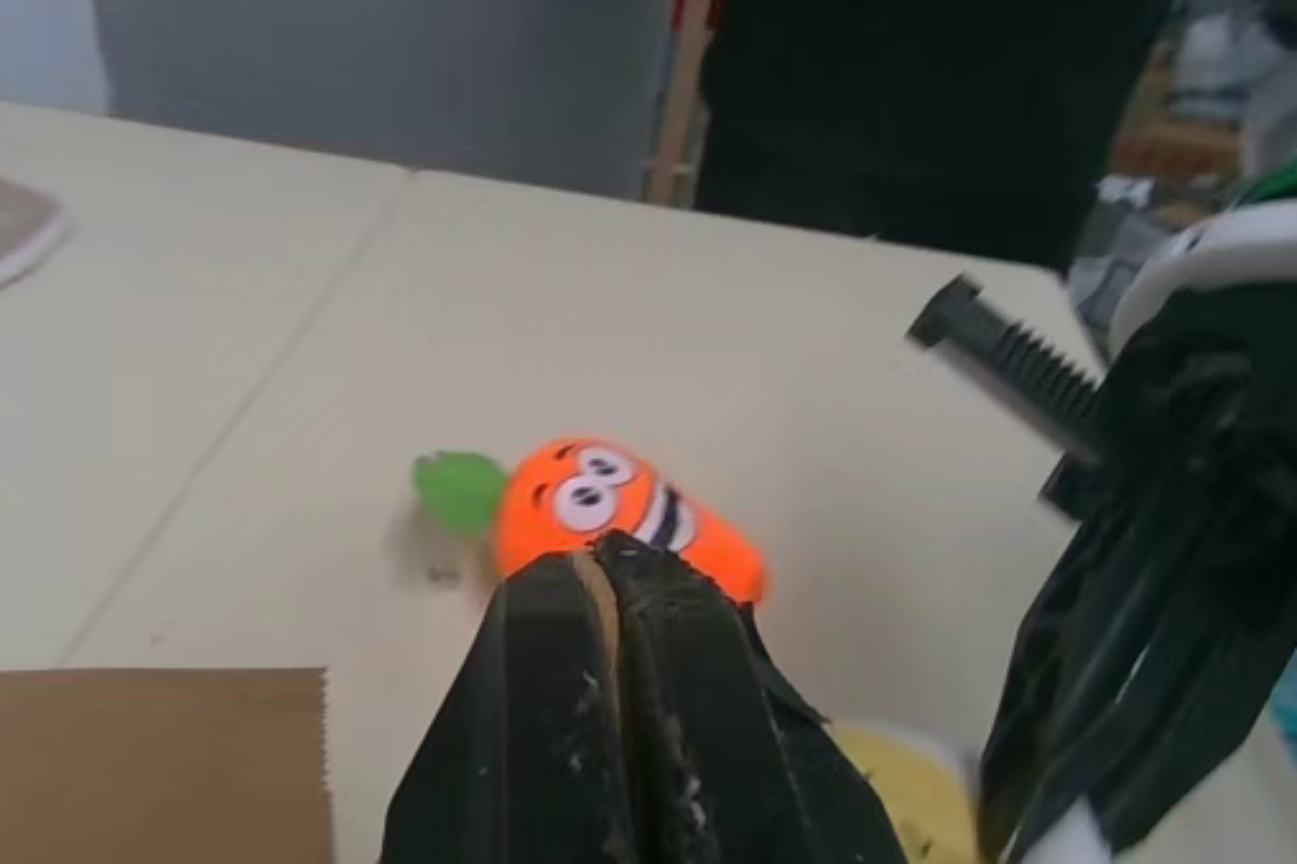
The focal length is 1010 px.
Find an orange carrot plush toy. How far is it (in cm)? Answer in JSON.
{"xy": [582, 488], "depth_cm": 31.0}
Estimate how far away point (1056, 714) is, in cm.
14.4
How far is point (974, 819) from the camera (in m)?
0.14
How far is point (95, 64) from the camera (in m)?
0.84
